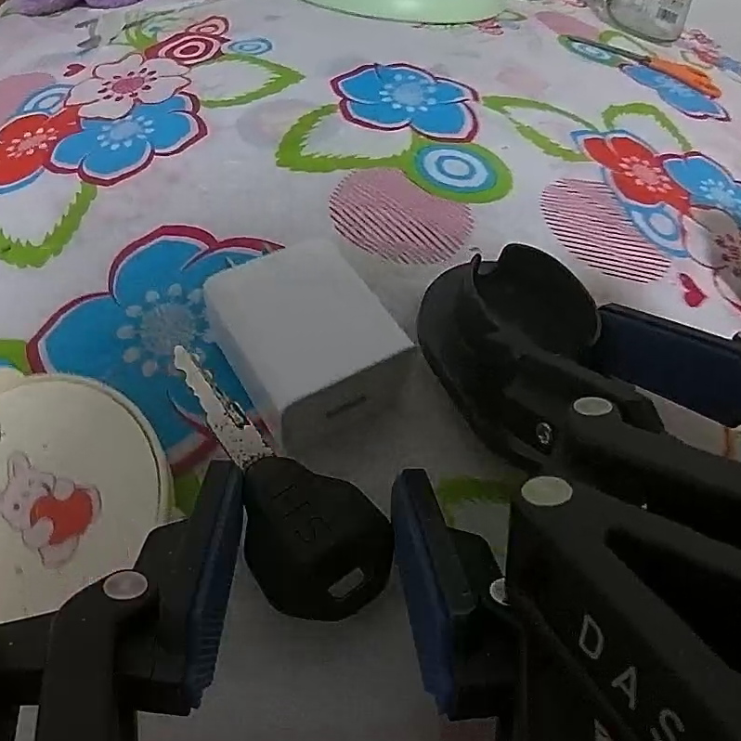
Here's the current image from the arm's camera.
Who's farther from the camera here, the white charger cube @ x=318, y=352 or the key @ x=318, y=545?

the white charger cube

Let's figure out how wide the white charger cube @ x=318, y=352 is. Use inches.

1.6 inches

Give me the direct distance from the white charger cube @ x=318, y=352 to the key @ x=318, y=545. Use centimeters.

4.8 centimeters

